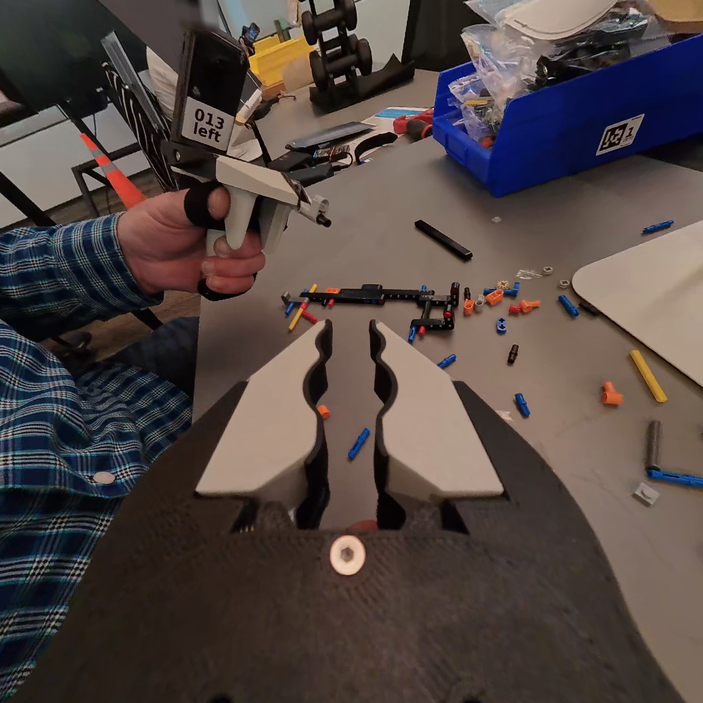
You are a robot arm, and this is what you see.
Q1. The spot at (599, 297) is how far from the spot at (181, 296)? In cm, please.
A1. My estimate is 204.3 cm.

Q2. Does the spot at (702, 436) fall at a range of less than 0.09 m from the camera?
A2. No

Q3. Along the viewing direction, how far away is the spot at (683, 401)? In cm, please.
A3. Around 18.4 cm.

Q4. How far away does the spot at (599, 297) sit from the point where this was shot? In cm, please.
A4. I'd estimate 24.2 cm.

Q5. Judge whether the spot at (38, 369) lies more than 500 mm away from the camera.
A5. No

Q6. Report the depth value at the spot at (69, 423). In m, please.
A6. I'd say 0.200 m.

